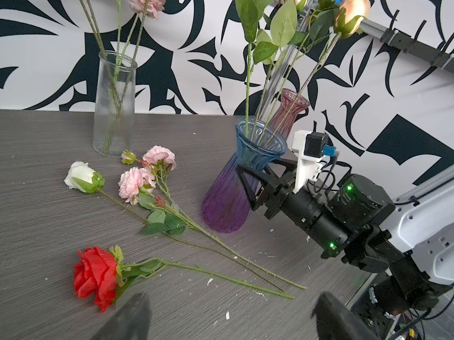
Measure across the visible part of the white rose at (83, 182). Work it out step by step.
Physical size ≈ 4.3 cm
Endpoints: (80, 190), (90, 168)
Size in pixels = √((90 - 80)² + (190 - 168)²) = 24 px
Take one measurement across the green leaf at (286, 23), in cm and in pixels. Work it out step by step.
Physical size ≈ 4.1 cm
Endpoints: (273, 17), (296, 28)
Size in pixels = √((296 - 273)² + (28 - 17)²) = 25 px
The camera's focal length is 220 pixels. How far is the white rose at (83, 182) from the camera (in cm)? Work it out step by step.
Depth = focal length · physical size / size in pixels = 220 · 4.3 / 24 = 39.4 cm
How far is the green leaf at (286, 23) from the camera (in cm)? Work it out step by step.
Depth = focal length · physical size / size in pixels = 220 · 4.1 / 25 = 36.1 cm
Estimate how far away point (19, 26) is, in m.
0.463
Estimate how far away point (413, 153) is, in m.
0.673
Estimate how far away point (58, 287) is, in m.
0.315
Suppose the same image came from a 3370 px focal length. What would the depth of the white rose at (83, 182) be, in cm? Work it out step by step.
Depth = focal length · physical size / size in pixels = 3370 · 4.3 / 24 = 603.8 cm
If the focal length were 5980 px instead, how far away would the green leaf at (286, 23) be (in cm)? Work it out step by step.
Depth = focal length · physical size / size in pixels = 5980 · 4.1 / 25 = 980.7 cm
